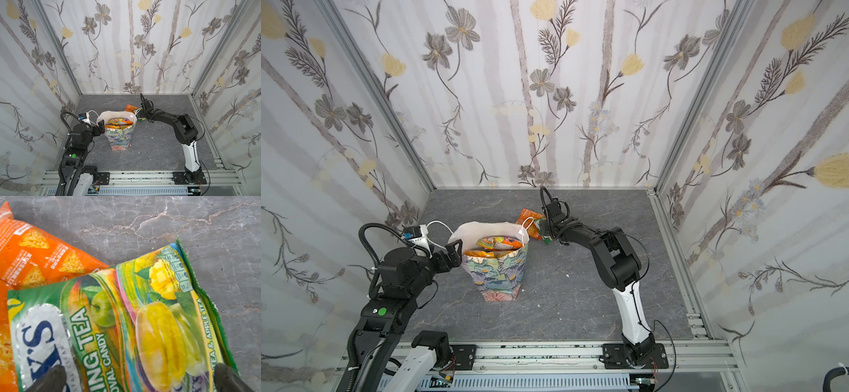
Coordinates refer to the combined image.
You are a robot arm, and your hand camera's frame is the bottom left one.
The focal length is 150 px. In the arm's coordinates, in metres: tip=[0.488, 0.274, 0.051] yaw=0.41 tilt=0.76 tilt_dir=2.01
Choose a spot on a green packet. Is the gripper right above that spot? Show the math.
Green packet: pixel (127, 332)
Spot straight below the gripper: (136, 373)
Error right in the image ≈ -0.006 m
Error up in the image ≈ 0.023 m
Image right, in the arm's axes = (cos(yaw), sin(yaw)) = (cos(0.41), sin(0.41)) = (0.917, 0.399)
Image up, in the arm's axes = (-sin(yaw), cos(yaw)) = (-0.399, 0.917)
Move = error right × image right + error up × image up = -0.006 × (0.917, 0.399) + 0.023 × (-0.399, 0.917) = (-0.015, 0.019) m
Target = tip + move = (0.488, 0.274) + (-0.015, 0.019) = (0.473, 0.293) m
Distance to move = √((-0.015)² + 0.019²) = 0.024 m
Lined up (within 0.02 m)? 0.024 ≥ 0.02, so no
